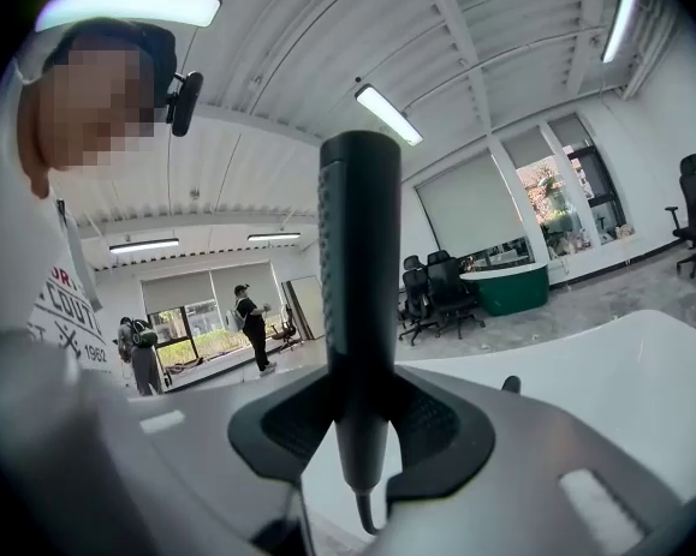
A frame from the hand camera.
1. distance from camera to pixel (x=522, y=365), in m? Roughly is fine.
0.5
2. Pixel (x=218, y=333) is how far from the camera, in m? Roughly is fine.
3.9
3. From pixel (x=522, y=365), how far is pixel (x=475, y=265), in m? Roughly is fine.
2.9
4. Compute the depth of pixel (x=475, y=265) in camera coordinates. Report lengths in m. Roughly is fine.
2.8
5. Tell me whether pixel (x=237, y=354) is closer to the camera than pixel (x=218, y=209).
no
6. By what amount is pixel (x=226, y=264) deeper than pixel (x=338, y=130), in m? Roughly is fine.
2.4
